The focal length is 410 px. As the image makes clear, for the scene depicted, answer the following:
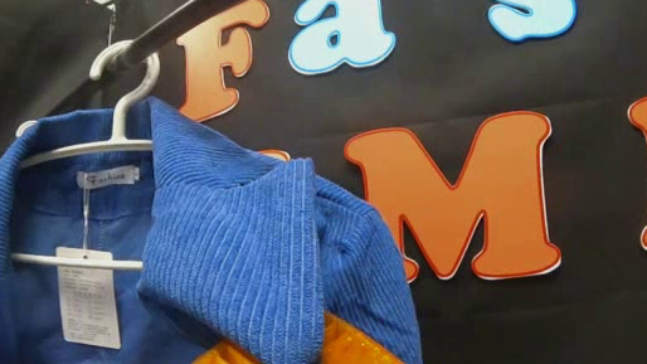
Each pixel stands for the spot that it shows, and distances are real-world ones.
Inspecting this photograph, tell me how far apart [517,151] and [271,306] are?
60.4cm

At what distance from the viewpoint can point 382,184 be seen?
69.9 centimetres

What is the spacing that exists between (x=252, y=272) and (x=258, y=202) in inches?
1.54

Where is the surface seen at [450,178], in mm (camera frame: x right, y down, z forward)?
(213, -3, 653)

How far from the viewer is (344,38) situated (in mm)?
786

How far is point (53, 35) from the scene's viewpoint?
970 mm

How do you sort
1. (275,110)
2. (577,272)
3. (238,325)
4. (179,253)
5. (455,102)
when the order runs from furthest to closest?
1. (275,110)
2. (455,102)
3. (577,272)
4. (179,253)
5. (238,325)

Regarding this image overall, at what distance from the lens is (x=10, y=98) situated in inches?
33.14

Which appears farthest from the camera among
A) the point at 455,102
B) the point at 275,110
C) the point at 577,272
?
the point at 275,110

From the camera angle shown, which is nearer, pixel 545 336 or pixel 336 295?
pixel 336 295

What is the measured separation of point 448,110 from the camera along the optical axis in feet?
2.208

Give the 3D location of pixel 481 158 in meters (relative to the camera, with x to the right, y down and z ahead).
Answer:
(0.265, -0.039, 0.635)

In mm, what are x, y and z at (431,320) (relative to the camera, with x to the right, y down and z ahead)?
(184, 269, 629)

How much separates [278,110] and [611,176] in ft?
2.147

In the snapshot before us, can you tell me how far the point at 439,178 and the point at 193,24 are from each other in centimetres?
52.1

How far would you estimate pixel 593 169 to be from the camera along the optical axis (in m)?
0.554

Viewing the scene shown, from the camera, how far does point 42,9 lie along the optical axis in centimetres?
91.5

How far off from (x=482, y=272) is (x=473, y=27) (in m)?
0.503

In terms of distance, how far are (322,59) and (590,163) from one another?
1.863 ft

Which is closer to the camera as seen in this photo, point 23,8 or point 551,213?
point 551,213

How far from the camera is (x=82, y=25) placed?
3.507 feet

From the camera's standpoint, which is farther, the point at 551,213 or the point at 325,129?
the point at 325,129

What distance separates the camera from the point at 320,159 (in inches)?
29.82
